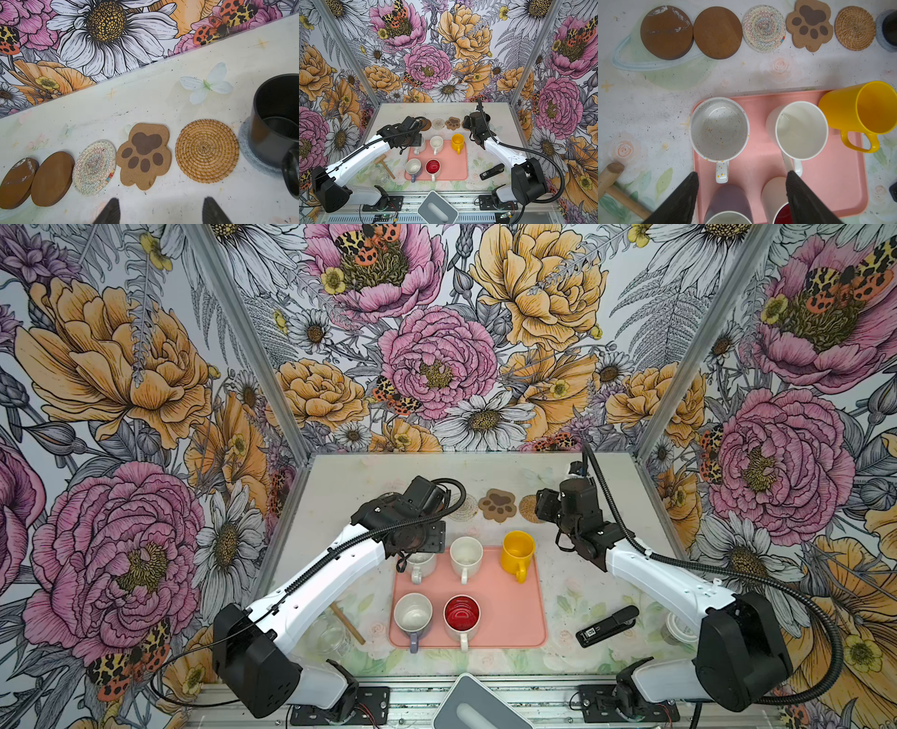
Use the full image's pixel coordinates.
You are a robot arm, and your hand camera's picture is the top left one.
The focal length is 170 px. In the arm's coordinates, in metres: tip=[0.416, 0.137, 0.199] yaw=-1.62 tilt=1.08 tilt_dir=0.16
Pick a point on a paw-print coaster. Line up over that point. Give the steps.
Paw-print coaster: at (144, 156)
Spot straight below the gripper: (206, 220)
Gap right in the picture ≈ -0.101 m
Gap up in the picture ≈ 0.099 m
Picture right, in the arm's axes = (cos(yaw), sin(yaw)) = (cos(-1.62), sin(-1.62)) = (-0.049, -0.999)
Picture up, in the arm's axes = (-sin(yaw), cos(yaw)) = (0.999, -0.049)
Move = gap right × picture right + gap up × picture up = -0.101 × (-0.049, -0.999) + 0.099 × (0.999, -0.049) = (0.104, 0.096) m
Goal = tip + move = (0.416, 0.137) + (0.104, 0.096) = (0.520, 0.233) m
Distance to move = √(0.104² + 0.096²) = 0.142 m
Lined up before the move (within 0.02 m)? 0.142 ≥ 0.02, so no
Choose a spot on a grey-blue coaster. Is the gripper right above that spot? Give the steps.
Grey-blue coaster: at (244, 140)
Spot straight below the gripper: (206, 220)
Gap right in the picture ≈ 0.078 m
Gap up in the picture ≈ 0.102 m
Picture right, in the arm's axes = (cos(yaw), sin(yaw)) = (cos(-1.62), sin(-1.62)) = (-0.049, -0.999)
Picture up, in the arm's axes = (-sin(yaw), cos(yaw)) = (0.999, -0.049)
Move = gap right × picture right + gap up × picture up = 0.078 × (-0.049, -0.999) + 0.102 × (0.999, -0.049) = (0.098, -0.083) m
Goal = tip + move = (0.416, 0.137) + (0.098, -0.083) = (0.514, 0.054) m
Distance to move = √(0.098² + (-0.083)²) = 0.128 m
Lined up (within 0.02 m)? 0.128 ≥ 0.02, so no
